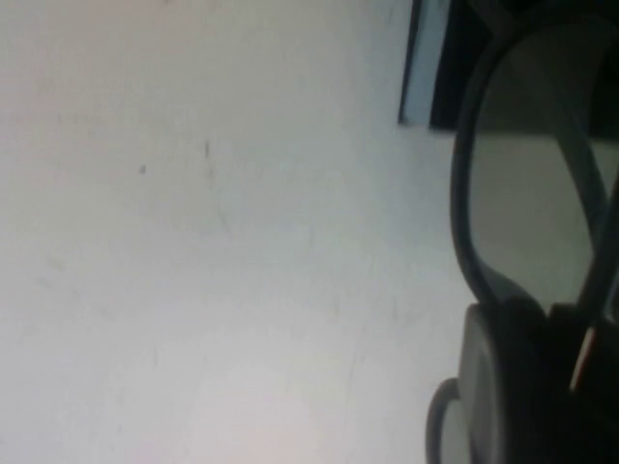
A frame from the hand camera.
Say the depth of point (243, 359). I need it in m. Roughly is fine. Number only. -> 0.23
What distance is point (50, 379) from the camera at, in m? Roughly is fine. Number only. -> 0.23
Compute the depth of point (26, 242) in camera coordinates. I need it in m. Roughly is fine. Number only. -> 0.22
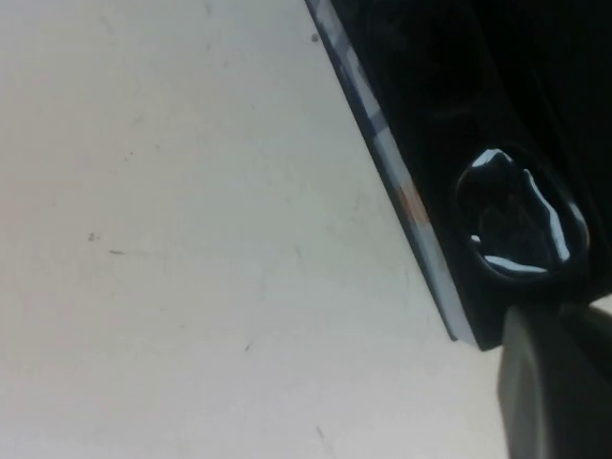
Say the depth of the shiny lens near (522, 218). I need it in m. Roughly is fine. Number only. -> 0.25
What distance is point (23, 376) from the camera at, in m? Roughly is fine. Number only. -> 0.27
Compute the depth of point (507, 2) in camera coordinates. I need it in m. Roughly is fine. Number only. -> 0.24
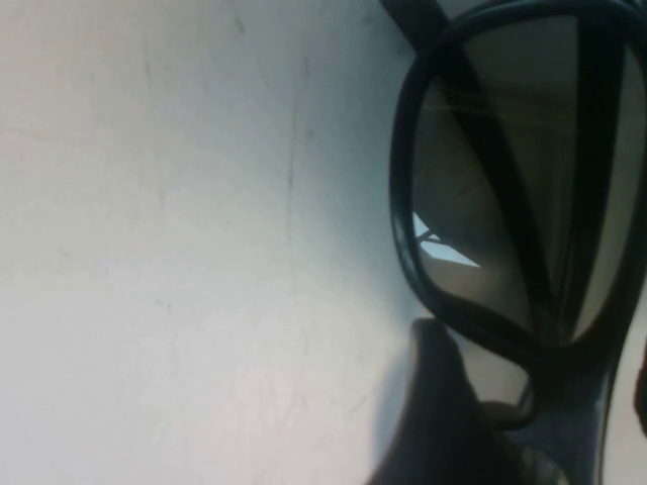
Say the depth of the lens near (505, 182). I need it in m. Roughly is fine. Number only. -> 0.12
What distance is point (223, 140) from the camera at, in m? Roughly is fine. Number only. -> 0.12
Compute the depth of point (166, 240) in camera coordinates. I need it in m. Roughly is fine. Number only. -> 0.12
